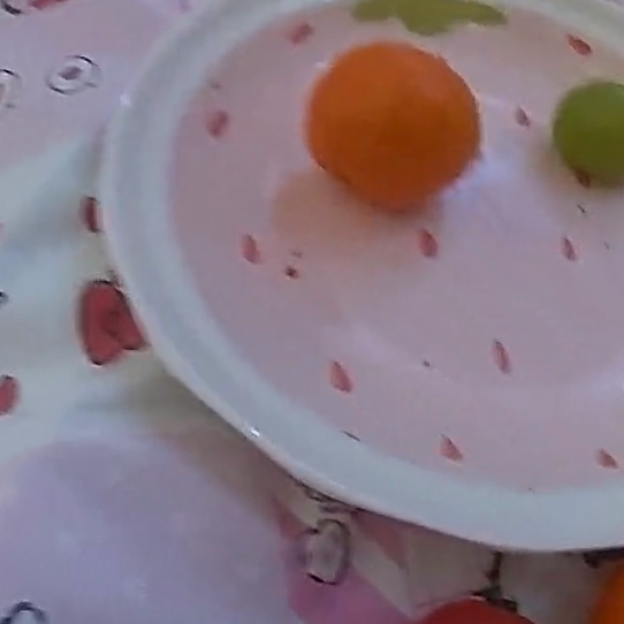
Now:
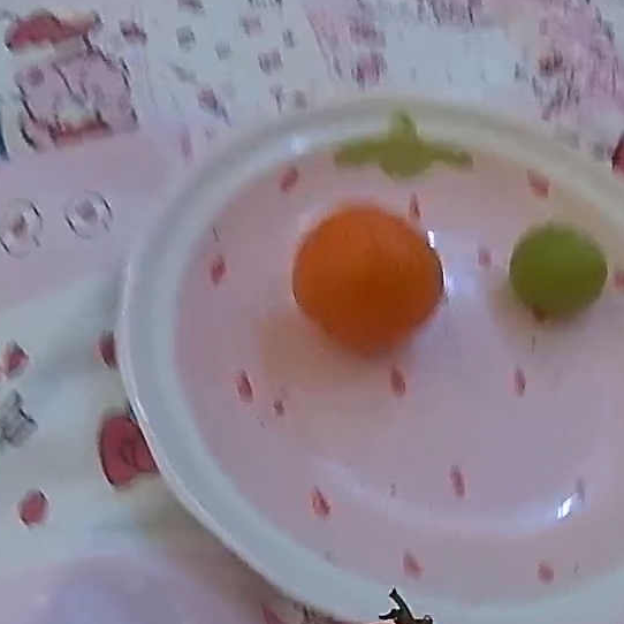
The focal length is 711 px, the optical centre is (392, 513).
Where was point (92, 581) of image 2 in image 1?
[66, 473]
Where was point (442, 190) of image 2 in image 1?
[472, 48]
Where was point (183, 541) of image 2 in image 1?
[176, 422]
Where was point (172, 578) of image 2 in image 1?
[161, 466]
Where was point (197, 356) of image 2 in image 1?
[194, 214]
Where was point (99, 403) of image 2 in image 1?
[80, 272]
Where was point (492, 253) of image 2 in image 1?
[530, 114]
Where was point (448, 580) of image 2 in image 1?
[494, 467]
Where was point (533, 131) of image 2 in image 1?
out of view
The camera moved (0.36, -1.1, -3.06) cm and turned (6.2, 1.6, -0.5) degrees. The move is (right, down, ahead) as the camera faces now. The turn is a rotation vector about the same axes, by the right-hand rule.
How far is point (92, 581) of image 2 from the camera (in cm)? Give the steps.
Same point in image 1: (66, 473)
Lens distortion: too large to triangulate
Estimated depth ~ 16.0 cm
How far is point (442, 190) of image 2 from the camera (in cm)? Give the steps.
Same point in image 1: (472, 48)
Lens distortion: too large to triangulate
Estimated depth ~ 24.1 cm
